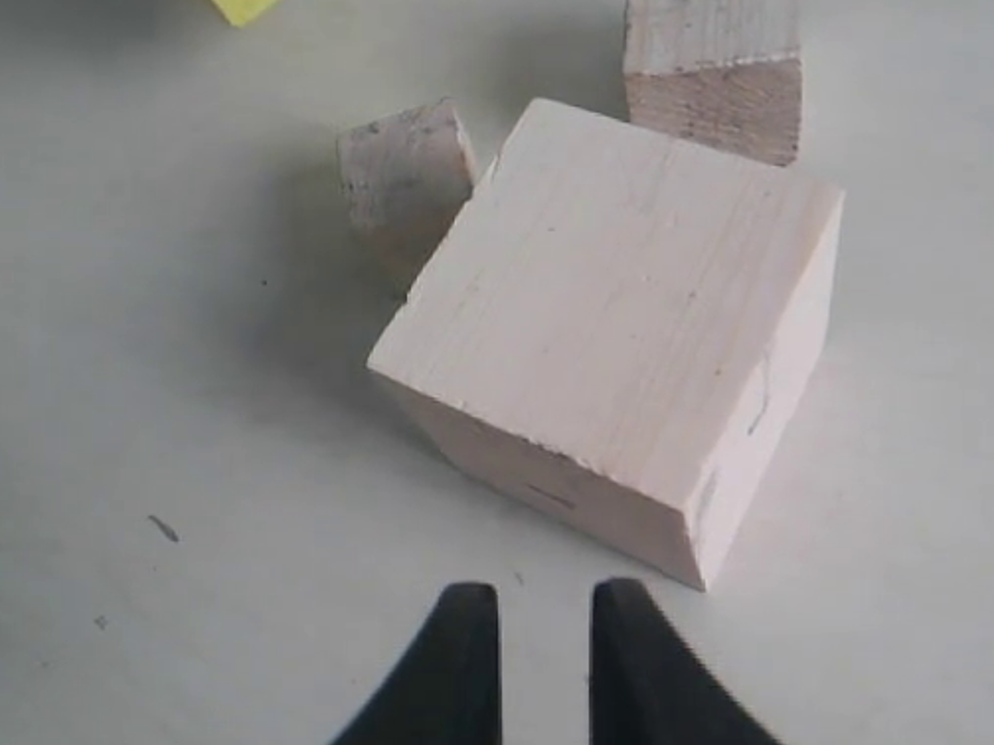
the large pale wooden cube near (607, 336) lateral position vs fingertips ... Right: 1.6 cm
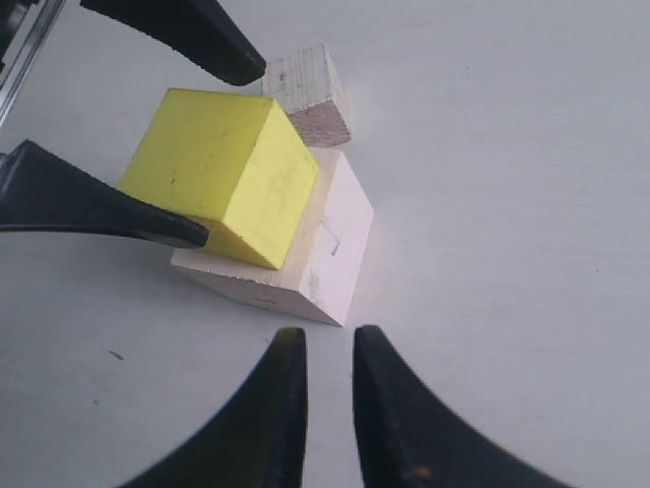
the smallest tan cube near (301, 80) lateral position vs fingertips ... Left: 1.4 cm
